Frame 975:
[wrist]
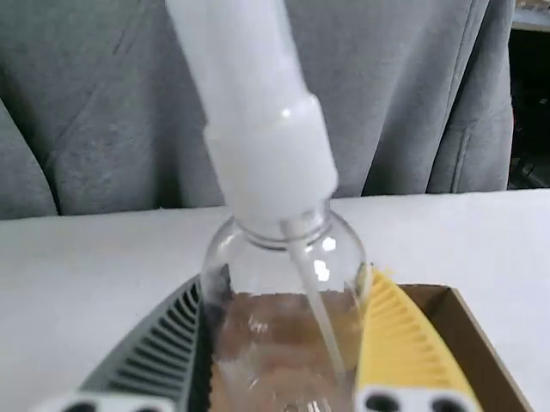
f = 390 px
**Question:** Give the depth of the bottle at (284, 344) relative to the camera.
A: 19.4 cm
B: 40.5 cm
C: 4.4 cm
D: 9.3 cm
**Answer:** D

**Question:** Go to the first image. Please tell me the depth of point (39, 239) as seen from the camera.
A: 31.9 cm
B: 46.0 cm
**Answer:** A

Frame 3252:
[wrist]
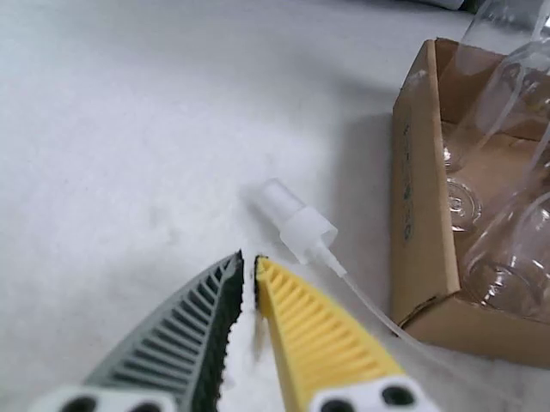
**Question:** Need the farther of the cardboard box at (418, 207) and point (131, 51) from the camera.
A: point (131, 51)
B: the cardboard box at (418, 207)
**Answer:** A

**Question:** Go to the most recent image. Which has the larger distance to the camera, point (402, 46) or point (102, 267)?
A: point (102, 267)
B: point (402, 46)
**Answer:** B

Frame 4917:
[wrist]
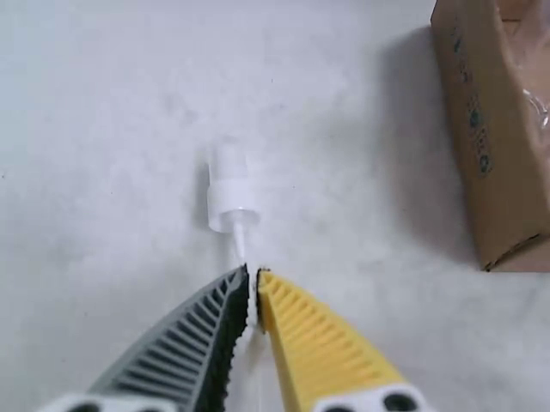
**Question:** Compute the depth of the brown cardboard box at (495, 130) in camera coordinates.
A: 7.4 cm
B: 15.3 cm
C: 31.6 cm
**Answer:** B

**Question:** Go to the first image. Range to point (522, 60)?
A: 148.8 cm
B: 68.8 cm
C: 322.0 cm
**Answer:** A

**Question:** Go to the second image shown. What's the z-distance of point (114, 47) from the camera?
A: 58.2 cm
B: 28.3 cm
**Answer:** B

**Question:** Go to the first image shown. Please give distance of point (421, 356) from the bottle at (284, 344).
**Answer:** 3.1 cm

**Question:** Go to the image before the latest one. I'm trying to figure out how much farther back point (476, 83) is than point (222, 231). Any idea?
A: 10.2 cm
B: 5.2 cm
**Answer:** B

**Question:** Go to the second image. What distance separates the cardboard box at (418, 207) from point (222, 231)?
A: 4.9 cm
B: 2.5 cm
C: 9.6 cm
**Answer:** C

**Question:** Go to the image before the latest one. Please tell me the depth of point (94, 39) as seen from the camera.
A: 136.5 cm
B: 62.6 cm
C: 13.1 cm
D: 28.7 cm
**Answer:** D

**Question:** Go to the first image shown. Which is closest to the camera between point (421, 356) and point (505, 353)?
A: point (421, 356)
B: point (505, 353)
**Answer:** A

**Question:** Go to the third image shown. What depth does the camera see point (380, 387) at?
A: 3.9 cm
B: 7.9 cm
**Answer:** B

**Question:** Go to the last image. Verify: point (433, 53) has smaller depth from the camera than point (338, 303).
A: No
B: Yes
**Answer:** A

